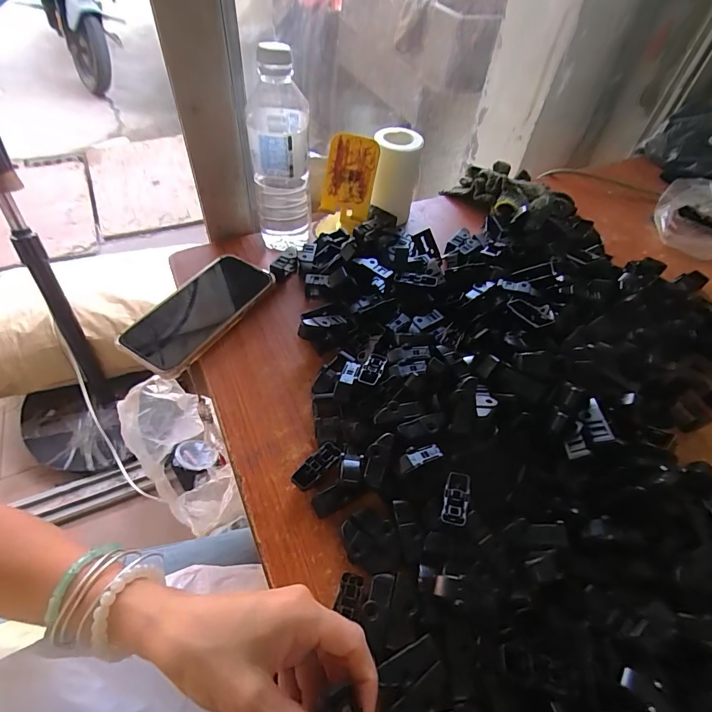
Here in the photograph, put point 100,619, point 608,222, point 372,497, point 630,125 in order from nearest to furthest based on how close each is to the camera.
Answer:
point 100,619
point 372,497
point 608,222
point 630,125

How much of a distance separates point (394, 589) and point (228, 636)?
0.394 feet

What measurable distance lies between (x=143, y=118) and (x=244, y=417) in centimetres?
229.7

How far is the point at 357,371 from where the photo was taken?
1.247ft

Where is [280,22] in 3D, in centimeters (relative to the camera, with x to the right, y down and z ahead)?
(-8.1, -35.6, 43.7)

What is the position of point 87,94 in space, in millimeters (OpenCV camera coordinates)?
(-1390, -1353, 2119)

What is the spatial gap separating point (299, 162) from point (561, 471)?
402 mm

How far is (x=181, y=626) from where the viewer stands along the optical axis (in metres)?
0.220

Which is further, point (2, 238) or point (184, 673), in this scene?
point (2, 238)

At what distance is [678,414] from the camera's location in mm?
408

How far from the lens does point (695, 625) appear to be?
0.275m

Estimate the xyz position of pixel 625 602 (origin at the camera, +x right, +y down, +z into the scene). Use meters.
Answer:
(0.193, 0.177, 0.294)

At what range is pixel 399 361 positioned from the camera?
15.48 inches

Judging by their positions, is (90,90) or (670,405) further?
(90,90)

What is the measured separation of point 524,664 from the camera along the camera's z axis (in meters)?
0.249

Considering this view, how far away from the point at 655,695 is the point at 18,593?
397 mm

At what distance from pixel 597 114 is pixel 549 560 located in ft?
3.510

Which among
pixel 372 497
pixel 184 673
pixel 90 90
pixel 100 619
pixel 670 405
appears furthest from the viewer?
pixel 90 90

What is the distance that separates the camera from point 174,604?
0.233 meters

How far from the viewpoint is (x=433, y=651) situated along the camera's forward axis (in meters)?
0.266

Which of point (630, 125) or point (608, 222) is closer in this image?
point (608, 222)

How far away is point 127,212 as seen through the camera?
153.3cm

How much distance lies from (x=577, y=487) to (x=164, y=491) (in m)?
0.686
